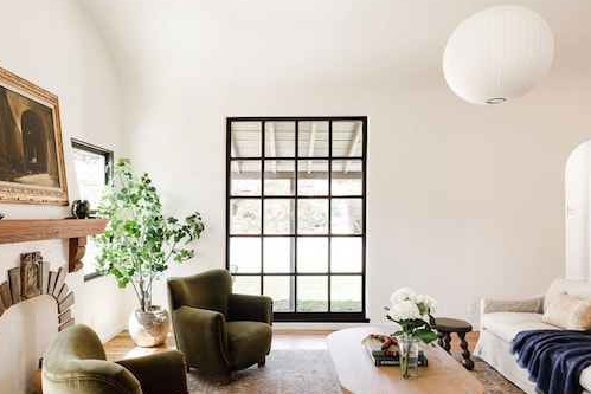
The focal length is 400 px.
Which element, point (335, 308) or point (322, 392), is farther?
point (335, 308)

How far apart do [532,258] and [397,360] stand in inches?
116

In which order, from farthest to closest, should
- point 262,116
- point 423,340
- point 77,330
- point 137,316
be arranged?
1. point 262,116
2. point 137,316
3. point 423,340
4. point 77,330

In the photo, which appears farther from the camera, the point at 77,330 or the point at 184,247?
the point at 184,247

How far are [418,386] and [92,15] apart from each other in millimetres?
4268

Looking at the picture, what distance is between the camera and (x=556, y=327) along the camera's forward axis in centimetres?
322

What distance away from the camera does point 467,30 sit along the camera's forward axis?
6.70 ft

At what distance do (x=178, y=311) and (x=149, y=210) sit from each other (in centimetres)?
141

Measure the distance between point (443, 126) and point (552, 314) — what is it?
230 cm

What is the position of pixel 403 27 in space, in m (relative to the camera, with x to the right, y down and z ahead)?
(1.08, -1.70, 4.08)

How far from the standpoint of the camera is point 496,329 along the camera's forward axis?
3.41m

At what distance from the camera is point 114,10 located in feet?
12.8

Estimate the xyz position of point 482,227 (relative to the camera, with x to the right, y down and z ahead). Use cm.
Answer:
(217, 36, 465)

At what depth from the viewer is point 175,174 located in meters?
4.70

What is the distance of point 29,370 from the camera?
2903 millimetres

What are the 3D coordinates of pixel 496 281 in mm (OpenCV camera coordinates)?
(2334, 976, 4634)

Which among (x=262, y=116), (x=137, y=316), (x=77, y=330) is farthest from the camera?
(x=262, y=116)

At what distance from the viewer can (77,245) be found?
3.33 metres

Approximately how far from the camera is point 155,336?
4.02 metres

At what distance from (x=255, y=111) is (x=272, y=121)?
9.4 inches

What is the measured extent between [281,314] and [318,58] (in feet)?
9.69

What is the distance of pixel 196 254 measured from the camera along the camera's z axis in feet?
15.2
